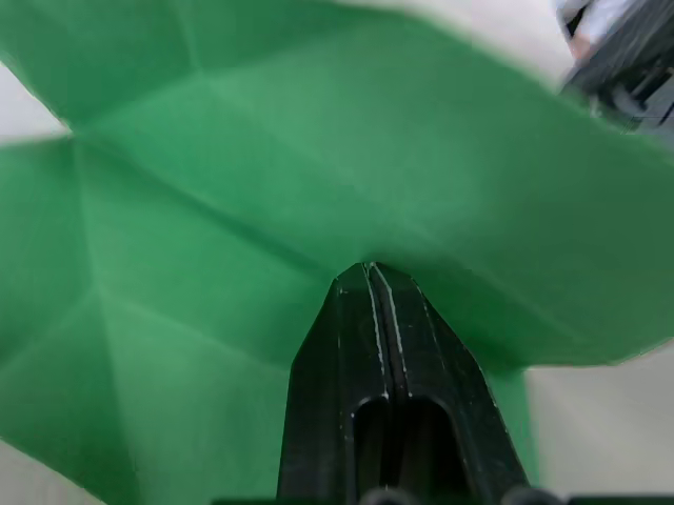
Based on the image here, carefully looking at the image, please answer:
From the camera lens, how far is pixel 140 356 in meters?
0.091

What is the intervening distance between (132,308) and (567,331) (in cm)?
9.6

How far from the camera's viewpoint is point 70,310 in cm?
9.1

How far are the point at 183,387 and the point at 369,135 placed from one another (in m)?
0.064

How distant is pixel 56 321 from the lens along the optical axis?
0.291 ft

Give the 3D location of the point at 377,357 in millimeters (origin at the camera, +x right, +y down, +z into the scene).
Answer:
(6, 16, 61)

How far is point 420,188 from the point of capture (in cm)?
7.5

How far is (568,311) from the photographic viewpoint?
0.266 ft

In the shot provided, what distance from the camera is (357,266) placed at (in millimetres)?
77

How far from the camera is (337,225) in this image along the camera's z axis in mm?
89

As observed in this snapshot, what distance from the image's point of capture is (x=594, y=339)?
0.083 m

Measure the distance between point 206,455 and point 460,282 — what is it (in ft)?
0.201

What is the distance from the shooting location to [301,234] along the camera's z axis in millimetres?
98

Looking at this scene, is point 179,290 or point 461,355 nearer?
point 461,355

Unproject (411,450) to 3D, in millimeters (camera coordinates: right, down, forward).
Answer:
(11, 29, 61)

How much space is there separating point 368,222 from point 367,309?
2.2 cm

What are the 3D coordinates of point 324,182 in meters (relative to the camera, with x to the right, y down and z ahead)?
(-0.002, -0.014, 0.083)

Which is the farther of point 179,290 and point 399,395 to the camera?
point 179,290

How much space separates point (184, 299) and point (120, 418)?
0.093ft
